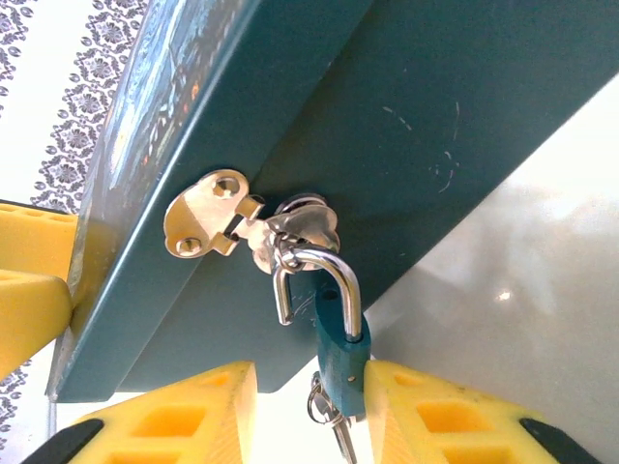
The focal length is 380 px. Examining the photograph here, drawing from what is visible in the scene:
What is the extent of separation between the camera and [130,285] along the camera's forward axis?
0.086 m

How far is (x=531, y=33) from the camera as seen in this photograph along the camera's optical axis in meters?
0.069

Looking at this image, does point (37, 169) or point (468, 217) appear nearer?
point (468, 217)

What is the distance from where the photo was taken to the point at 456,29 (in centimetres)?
6.5

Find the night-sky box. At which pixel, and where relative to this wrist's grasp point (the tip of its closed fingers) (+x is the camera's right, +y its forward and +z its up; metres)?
(387,126), offset (0.015, -0.017, 0.057)

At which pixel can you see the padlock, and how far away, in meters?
(340, 362), 0.091 meters

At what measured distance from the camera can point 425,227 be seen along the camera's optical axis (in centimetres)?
10.0

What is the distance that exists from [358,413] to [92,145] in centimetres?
67.2

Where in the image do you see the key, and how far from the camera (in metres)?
(342, 436), 0.117 metres

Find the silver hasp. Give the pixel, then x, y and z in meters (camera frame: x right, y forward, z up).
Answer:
[203, 224], at (-0.021, 0.076, 0.002)

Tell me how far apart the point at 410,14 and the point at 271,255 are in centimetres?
5.1

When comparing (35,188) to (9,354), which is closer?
(9,354)

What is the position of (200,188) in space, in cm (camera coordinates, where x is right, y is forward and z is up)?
(-2.0, 7.0, 0.9)

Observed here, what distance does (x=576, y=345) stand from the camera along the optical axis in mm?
75

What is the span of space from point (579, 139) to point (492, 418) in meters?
0.063

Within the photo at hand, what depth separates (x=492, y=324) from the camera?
0.292 feet

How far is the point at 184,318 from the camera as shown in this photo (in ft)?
0.347

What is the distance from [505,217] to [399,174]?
1.19 inches

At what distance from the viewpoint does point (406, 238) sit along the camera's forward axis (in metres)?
0.101

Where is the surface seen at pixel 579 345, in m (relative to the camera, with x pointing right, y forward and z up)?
(0.054, 0.075, -0.022)

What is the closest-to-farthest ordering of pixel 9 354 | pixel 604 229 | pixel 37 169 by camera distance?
pixel 604 229, pixel 9 354, pixel 37 169
